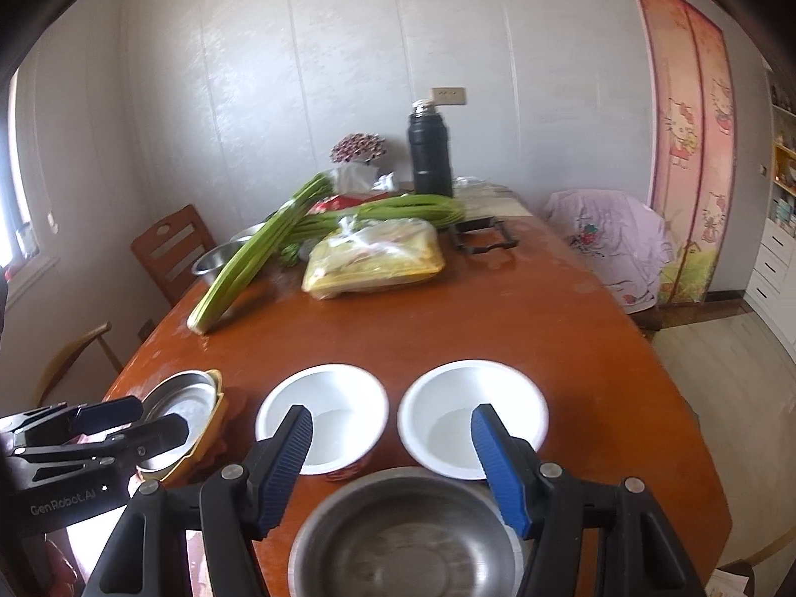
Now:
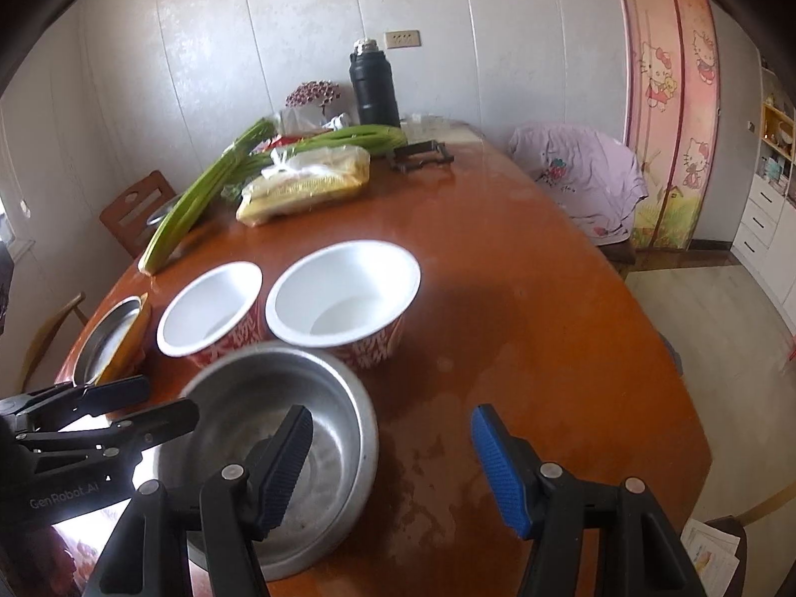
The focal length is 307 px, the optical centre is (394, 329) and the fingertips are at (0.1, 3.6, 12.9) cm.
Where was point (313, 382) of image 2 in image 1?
[453, 503]
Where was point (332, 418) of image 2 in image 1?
[473, 534]
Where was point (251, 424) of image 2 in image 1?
[382, 536]
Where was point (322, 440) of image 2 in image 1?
[456, 547]
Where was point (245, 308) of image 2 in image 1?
[377, 430]
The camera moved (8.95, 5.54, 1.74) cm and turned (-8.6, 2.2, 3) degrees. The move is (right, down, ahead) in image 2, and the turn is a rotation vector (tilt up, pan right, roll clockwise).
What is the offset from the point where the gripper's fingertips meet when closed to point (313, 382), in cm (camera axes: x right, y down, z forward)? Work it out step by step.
In image 1: (453, 503)
Lens distortion: too large to triangulate
Depth by eye ≈ 17.7 cm
Right of the camera ≈ -4.9 cm
Down from the camera ≈ 3.1 cm
From the fingertips = (right, down, depth) − fingertips = (-4.9, 3.1, 17.7) − (0.1, 3.6, 12.9) = (-5.0, -0.5, 4.8) cm
Would closing now pinch that exact spot? no
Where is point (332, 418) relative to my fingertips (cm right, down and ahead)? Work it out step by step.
In image 1: (473, 534)
Lens distortion: too large to triangulate
Depth by eye ≈ 17.6 cm
Right of the camera ≈ -3.7 cm
Down from the camera ≈ 5.3 cm
From the fingertips = (right, down, depth) − fingertips = (-3.7, 5.3, 17.6) − (0.1, 3.6, 12.9) = (-3.8, 1.7, 4.7) cm
Would closing now pinch that exact spot? no
